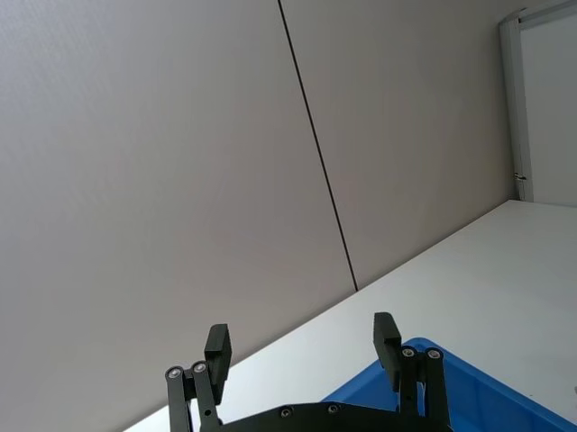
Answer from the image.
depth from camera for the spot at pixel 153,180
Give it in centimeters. 44.0
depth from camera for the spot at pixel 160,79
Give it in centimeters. 42.7
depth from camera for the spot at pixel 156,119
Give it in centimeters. 43.1
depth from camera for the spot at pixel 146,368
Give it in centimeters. 46.3
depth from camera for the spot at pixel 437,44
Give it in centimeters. 60.1
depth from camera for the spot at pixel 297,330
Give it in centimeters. 54.5
